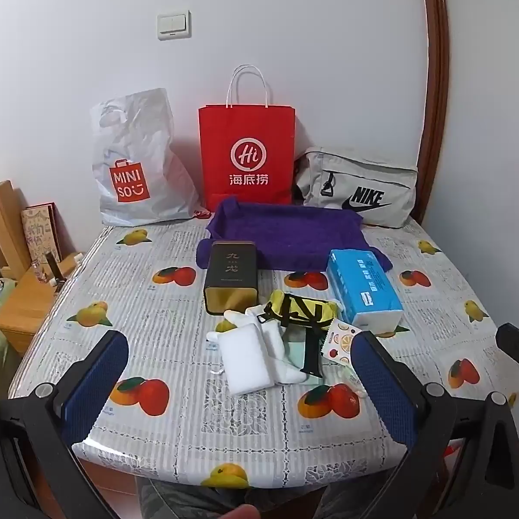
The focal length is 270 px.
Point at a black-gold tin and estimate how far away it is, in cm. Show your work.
Location: (231, 278)
Edges: (204, 279), (257, 277)
Apparent span = √((257 - 204)² + (279 - 277)²) = 53 px
Real span ≈ 7.9 cm
Depth = focal length × real span / apparent span = 270 × 7.9 / 53 = 40.2 cm
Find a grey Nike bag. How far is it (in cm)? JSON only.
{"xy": [359, 190], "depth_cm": 61.3}
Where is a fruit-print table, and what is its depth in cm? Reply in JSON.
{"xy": [166, 328], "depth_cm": 39.1}
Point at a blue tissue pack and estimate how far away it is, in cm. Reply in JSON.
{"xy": [363, 285], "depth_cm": 38.2}
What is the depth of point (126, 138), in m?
0.48
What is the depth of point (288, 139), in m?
0.59
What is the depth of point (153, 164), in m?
0.52
